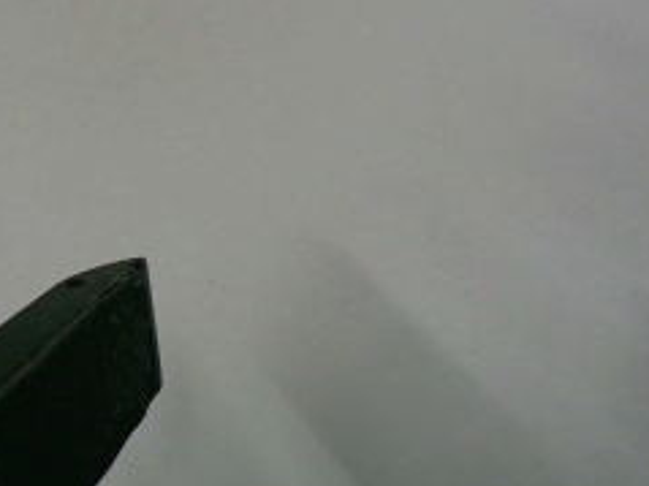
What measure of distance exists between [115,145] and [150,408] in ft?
0.246

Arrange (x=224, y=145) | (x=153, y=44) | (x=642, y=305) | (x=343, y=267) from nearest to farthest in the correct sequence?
(x=642, y=305)
(x=343, y=267)
(x=224, y=145)
(x=153, y=44)

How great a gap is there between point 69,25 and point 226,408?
14.2 centimetres

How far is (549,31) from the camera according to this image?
0.144m

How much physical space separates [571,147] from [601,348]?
0.047 m

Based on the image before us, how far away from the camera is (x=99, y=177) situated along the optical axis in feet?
0.530

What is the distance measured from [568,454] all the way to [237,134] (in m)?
0.108

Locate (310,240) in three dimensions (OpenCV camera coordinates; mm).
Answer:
(-3, -1, 135)

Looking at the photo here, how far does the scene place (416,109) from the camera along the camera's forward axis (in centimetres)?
14.4

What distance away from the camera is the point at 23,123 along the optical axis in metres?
0.180

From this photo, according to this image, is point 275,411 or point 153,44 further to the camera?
point 153,44

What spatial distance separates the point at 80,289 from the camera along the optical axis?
0.082 metres

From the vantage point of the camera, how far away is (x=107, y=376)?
79mm

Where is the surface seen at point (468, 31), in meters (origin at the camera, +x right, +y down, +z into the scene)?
(0.038, -0.056, 0.152)

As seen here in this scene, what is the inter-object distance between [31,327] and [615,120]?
0.394ft

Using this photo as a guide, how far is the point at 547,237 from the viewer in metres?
0.120

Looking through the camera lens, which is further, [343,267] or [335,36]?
[335,36]

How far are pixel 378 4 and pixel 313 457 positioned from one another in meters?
0.121

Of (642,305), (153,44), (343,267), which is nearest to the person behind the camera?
(642,305)

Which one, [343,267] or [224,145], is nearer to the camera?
[343,267]

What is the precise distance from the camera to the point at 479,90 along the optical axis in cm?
14.1

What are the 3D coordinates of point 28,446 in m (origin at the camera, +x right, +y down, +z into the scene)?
(-0.031, 0.021, 0.065)

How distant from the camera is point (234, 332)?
13.0 cm
